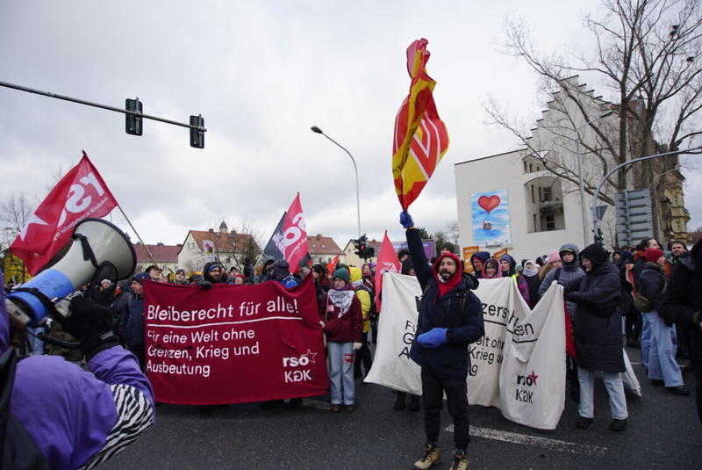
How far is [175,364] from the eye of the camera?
5055 millimetres

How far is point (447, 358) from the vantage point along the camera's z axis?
11.2 feet

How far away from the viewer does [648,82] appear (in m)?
18.0

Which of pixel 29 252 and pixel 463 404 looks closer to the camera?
pixel 463 404

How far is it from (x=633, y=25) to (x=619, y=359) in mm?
18513

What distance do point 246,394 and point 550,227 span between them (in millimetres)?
38445

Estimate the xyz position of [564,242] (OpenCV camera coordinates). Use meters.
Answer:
(16.32, 0.54, 31.92)

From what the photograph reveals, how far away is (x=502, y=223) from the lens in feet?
118

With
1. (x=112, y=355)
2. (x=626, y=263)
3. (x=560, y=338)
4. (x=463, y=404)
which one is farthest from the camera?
(x=626, y=263)

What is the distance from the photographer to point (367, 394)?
5711 mm

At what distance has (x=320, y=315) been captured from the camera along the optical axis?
5504 mm

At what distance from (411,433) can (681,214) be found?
71261 mm

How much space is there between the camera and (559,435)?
4.06 m

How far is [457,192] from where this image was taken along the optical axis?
3862 centimetres

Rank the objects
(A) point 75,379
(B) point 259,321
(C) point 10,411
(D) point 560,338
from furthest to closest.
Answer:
(B) point 259,321 > (D) point 560,338 > (A) point 75,379 > (C) point 10,411

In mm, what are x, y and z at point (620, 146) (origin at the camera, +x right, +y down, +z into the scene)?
(12042, -3955, 18656)

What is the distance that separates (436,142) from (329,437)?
306 cm

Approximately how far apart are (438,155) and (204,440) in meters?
3.65

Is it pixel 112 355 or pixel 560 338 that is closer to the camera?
pixel 112 355

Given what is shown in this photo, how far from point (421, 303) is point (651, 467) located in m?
2.23

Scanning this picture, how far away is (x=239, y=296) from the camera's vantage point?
16.9ft

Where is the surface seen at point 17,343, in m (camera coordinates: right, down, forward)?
(-0.98, 0.32, 1.23)
